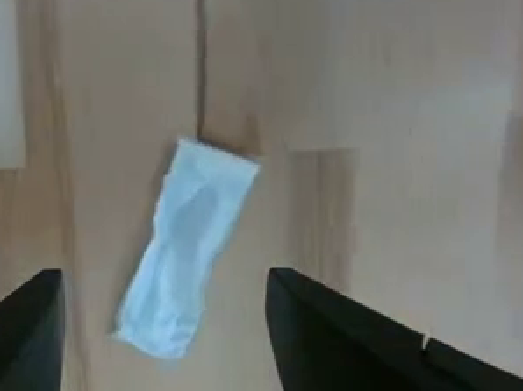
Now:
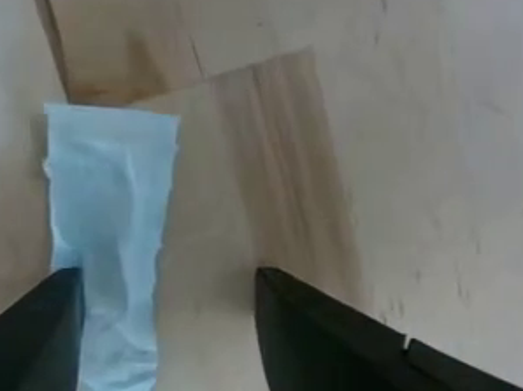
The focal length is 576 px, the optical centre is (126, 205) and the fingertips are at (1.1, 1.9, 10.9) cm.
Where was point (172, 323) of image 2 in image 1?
[213, 302]
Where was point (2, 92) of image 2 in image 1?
[155, 123]
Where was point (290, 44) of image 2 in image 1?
[344, 143]
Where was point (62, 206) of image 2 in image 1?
[166, 207]
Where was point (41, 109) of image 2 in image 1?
[176, 140]
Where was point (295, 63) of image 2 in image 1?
[344, 157]
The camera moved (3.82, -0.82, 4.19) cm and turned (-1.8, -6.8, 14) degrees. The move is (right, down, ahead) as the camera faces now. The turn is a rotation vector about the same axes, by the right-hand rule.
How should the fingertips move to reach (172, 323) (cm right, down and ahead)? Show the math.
Same point in image 1: (213, 302)
Lens distortion: small
With the camera's turn undone = (213, 302) rotated by (1.8, 6.8, -14) degrees = (303, 253)
Disparity in x = 303 - 172 = 131 px
Pixels from centre = 303 - 126 = 177 px
Depth = (focal length * move right - pixels from centre * move ahead) / disparity = (576 * 3.82 - 177 * 4.19) / 131 = (2200.32 - 741.63) / 131 = 1458.69 / 131 = 11.1 cm
Right of the camera = (x - centre x) * depth / focal length = (172 - 126) * 11.1 / 576 = 0.9 cm
Down from the camera = (y - centre y) * depth / focal length = (323 - 205) * 11.1 / 576 = 2.3 cm
From the fingertips = (right, down, depth) - fingertips = (0.9, 2.3, 11.1) - (1.1, 1.9, 10.9) = (-0.2, 0.4, 0.2) cm
Between the fingers? yes
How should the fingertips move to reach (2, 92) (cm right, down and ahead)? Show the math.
Same point in image 1: (155, 123)
Lens distortion: small
With the camera's turn undone = (155, 123) rotated by (1.8, 6.8, -14) degrees = (201, 91)
Disparity in x = 201 - 2 = 199 px
Pixels from centre = 201 - 126 = 75 px
Depth = (focal length * move right - pixels from centre * move ahead) / disparity = (576 * 3.82 - 75 * 4.19) / 199 = (2200.32 - 314.25) / 199 = 1886.07 / 199 = 9.5 cm
Right of the camera = (x - centre x) * depth / focal length = (2 - 126) * 9.5 / 576 = -2.0 cm
Down from the camera = (y - centre y) * depth / focal length = (92 - 205) * 9.5 / 576 = -1.9 cm
From the fingertips = (right, down, depth) - fingertips = (-2.0, -1.9, 9.5) - (1.1, 1.9, 10.9) = (-3.1, -3.8, -1.4) cm
Between the fingers? no
